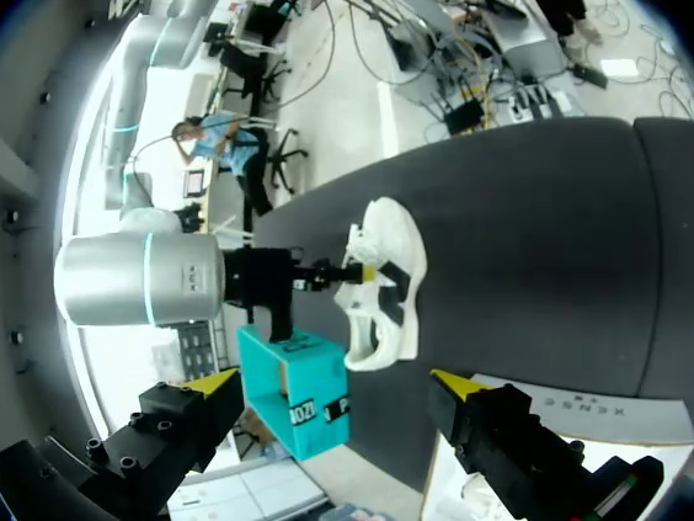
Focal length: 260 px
Given point 206,143 and the shoe at 386,282, the farther one from the lens is point 206,143.
Point 366,101 is at a depth of 1.59 m.
Point 489,372 is more remote from the camera than point 533,182 by 0.05 m.
The estimated depth of point 203,83 from the camera is 2.81 m.
